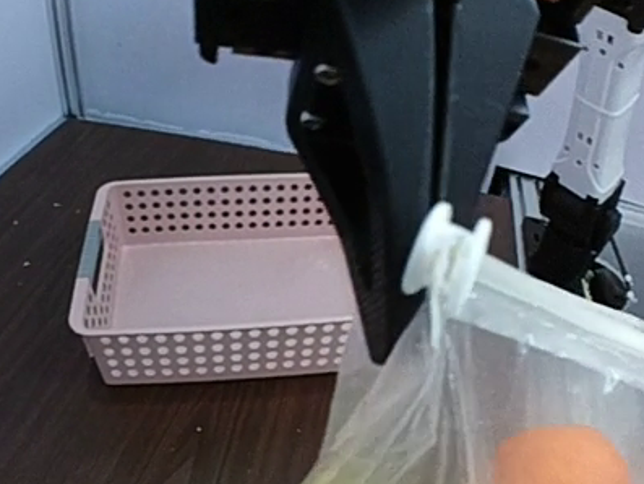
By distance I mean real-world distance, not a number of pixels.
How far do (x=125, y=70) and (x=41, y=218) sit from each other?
313 mm

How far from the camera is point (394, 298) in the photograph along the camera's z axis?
102mm

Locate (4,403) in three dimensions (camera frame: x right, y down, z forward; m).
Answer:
(-0.279, 0.145, 0.411)

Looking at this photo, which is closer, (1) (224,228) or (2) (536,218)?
(1) (224,228)

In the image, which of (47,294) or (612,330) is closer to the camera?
(612,330)

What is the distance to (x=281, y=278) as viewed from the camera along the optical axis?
22.38 inches

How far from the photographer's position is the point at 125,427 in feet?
1.365

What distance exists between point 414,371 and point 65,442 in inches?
15.50

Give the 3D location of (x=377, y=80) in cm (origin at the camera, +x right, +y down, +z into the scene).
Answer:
(1.0, -3.0, 9.7)

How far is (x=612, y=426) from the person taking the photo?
0.124 metres

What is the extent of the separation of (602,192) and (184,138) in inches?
22.73

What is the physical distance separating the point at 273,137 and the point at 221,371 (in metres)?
0.445

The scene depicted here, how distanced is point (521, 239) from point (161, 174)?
1.582 feet

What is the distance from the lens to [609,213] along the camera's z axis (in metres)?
0.509

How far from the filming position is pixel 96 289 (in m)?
0.455

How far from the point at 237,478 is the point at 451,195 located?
364 millimetres

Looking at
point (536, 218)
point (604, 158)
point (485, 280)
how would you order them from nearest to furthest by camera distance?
point (485, 280), point (604, 158), point (536, 218)

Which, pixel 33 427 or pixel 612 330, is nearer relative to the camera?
pixel 612 330

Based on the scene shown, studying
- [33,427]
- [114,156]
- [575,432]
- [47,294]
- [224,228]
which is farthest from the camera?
[114,156]

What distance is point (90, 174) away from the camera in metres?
0.696

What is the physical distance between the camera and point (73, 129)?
791 millimetres

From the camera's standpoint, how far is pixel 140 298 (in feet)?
1.728

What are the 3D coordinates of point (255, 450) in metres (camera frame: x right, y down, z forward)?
(-0.052, 0.169, 0.417)
